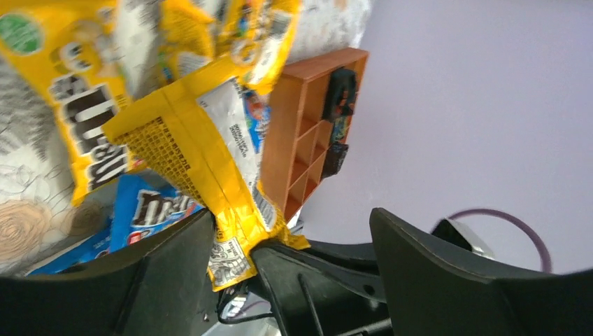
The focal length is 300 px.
1. So to get the yellow candy bag @ (56, 47) to the blue candy bag @ (151, 208), are we moving it closer to the camera or farther from the camera? Answer in JSON.
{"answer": "farther"}
2. Say left or right: where is the gripper relative to the yellow candy bag @ (56, 47) in the picture? Answer in JSON.
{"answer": "right"}
3. Should a helper move the blue candy bag @ (151, 208) left or right, as seen here, to put it in line with the gripper? Answer in JSON.
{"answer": "right"}
4. Image-space vertical direction needed to move the yellow candy bag @ (56, 47) onto the blue candy bag @ (151, 208): up or down? Answer in JSON.
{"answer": "down"}
